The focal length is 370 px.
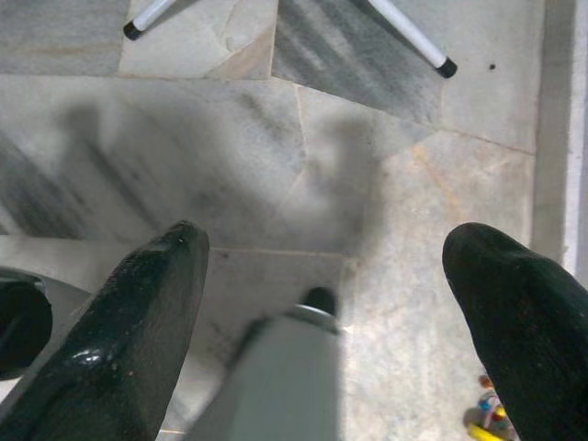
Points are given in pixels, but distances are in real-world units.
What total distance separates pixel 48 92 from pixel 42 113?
43mm

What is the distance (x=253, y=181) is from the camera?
0.677 meters

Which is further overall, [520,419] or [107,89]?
[107,89]

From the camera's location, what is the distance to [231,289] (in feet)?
2.156

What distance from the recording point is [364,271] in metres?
0.651

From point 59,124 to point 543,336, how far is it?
83.4 centimetres

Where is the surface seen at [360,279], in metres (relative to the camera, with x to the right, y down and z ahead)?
(0.117, 0.108, 0.650)

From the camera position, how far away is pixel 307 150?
26.67 inches

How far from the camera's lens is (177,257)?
7.6 cm

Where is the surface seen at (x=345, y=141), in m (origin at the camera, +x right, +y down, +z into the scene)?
(0.096, -0.136, 0.676)

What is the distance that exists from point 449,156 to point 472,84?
0.465 feet

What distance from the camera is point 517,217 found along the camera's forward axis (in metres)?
0.651

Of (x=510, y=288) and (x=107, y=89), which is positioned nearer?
(x=510, y=288)

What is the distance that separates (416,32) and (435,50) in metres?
0.046

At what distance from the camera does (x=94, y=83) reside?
0.713m

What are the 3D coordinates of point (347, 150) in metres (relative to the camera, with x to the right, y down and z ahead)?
(0.099, -0.121, 0.674)

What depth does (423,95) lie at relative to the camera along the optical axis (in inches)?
26.66

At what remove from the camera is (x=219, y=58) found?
0.702 meters

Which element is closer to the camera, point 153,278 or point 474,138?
point 153,278

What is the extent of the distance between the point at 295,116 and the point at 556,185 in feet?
1.480

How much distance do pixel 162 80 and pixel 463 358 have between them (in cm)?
73.4
